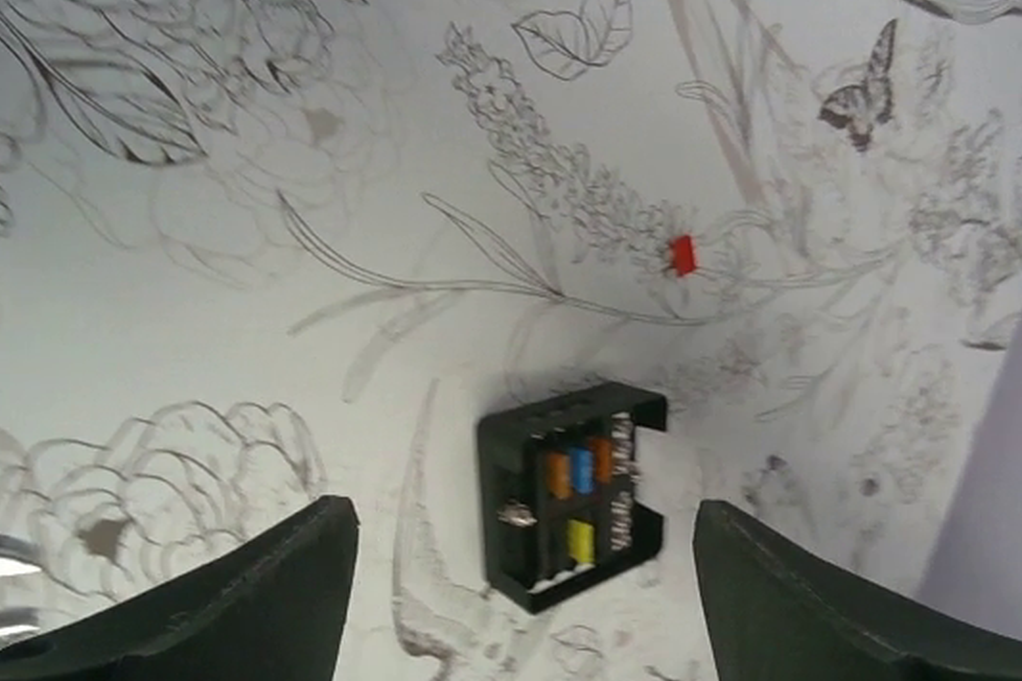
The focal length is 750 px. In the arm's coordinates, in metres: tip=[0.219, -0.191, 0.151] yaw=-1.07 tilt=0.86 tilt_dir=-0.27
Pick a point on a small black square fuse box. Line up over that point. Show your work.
Small black square fuse box: pixel (566, 524)
Going straight down, the gripper lands at: (245, 377)
Error right in the image ≈ 0.126 m
Error up in the image ≈ -0.083 m
Image right, in the arm's axes = (cos(yaw), sin(yaw)) = (cos(-1.07), sin(-1.07)) = (0.480, -0.877)
Image up, in the arm's axes = (-sin(yaw), cos(yaw)) = (0.877, 0.480)
Move = error right × image right + error up × image up = 0.126 × (0.480, -0.877) + (-0.083) × (0.877, 0.480) = (-0.012, -0.150) m
Target = tip + move = (0.219, -0.191) + (-0.012, -0.150) = (0.207, -0.341) m
Length of the move = √((-0.012)² + (-0.150)²) = 0.150 m
Lined up to begin with (within 0.02 m)? 0.150 ≥ 0.02, so no
